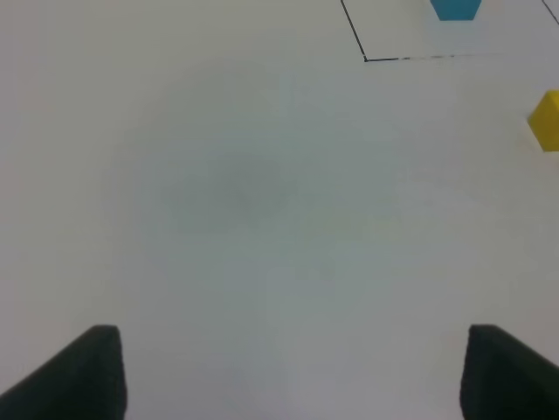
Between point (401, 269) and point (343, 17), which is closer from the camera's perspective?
point (401, 269)

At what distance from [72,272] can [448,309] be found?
0.881 feet

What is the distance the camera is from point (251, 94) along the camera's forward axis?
0.488 m

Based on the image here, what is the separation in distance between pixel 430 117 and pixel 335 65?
0.105 meters

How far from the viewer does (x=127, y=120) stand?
458 mm

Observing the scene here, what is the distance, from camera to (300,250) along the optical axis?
15.74 inches

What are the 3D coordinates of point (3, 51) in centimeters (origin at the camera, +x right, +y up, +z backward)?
(-25.9, 14.9, -49.2)

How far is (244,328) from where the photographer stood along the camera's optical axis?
1.189 ft

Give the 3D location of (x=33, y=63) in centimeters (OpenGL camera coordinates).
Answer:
(-22.8, 13.6, -48.6)

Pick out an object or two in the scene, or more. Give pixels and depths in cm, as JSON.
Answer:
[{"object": "yellow cube", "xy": [546, 121], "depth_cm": 46.7}]

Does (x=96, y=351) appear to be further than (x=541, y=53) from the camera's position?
No

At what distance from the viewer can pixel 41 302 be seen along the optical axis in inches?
14.22

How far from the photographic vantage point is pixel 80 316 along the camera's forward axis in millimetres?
358

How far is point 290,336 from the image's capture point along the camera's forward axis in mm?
362

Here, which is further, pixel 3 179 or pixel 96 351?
pixel 3 179

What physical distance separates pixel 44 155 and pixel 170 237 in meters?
0.130

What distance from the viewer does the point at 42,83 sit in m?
0.473

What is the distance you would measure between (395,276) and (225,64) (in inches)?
10.21
